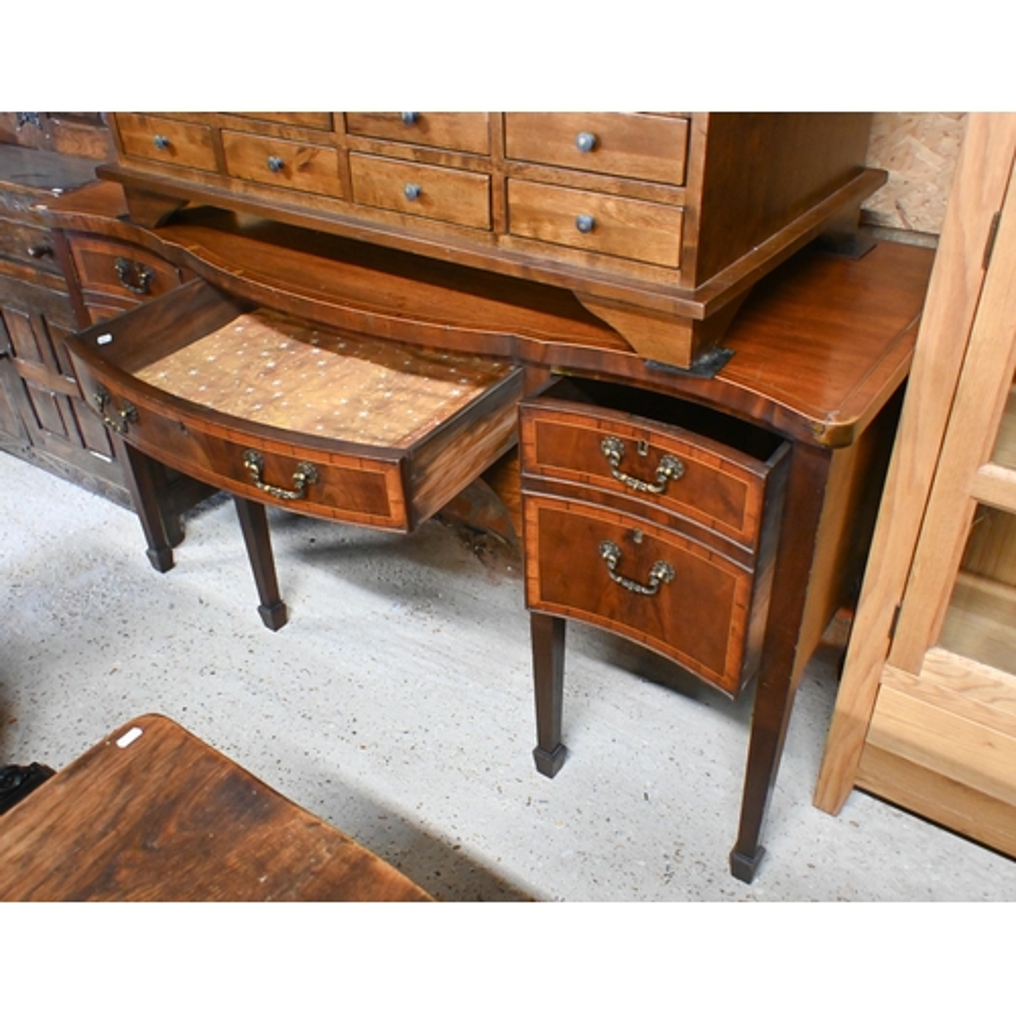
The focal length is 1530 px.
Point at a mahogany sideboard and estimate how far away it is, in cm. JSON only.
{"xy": [578, 415], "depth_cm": 262.5}
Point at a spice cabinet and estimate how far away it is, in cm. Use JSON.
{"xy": [533, 198], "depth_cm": 258.5}
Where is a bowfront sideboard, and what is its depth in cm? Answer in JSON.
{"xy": [519, 352], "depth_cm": 272.2}
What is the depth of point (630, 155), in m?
2.438
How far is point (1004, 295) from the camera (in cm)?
244.0
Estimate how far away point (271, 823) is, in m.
2.339
